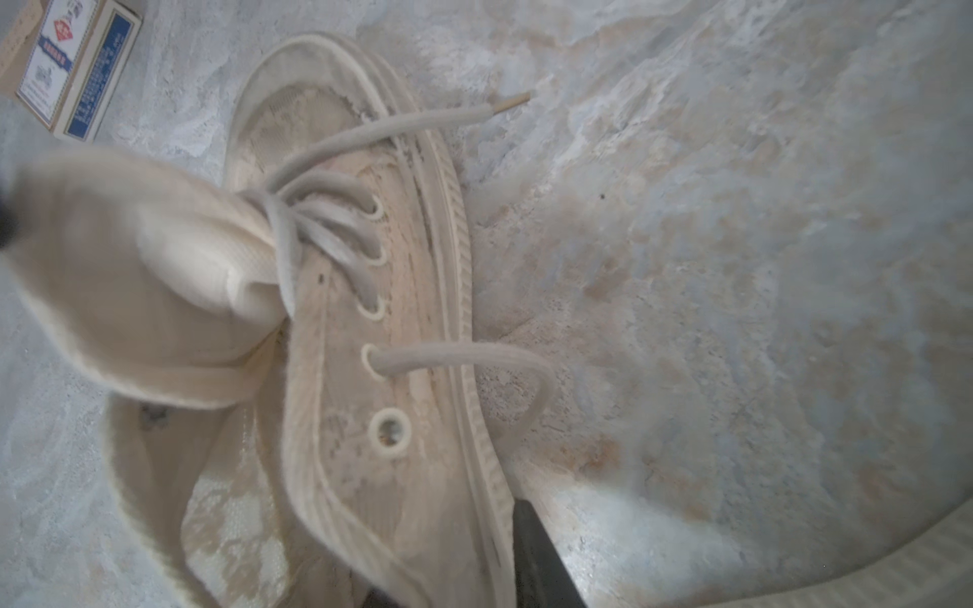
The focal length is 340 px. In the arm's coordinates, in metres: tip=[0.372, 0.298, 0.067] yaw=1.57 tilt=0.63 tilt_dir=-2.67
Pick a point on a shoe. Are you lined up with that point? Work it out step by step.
Shoe: pixel (295, 313)
Spot straight below the gripper: (511, 463)
Offset right in the picture ≈ -0.027 m
Offset up in the picture ≈ 0.050 m
Picture right, in the arm's axes = (cos(yaw), sin(yaw)) = (cos(1.57), sin(1.57)) = (0.001, 1.000)
Picture up, in the arm's axes = (-sin(yaw), cos(yaw)) = (-1.000, 0.001)
Move = offset right · picture right + offset up · picture up = -0.027 · (0.001, 1.000) + 0.050 · (-1.000, 0.001) = (-0.050, -0.027) m
Goal = tip + move = (0.372, 0.298) + (-0.050, -0.027) = (0.322, 0.271) m
Length of the move = √((-0.050)² + (-0.027)²) = 0.057 m
Lined up (within 0.02 m)? 0.057 ≥ 0.02, so no
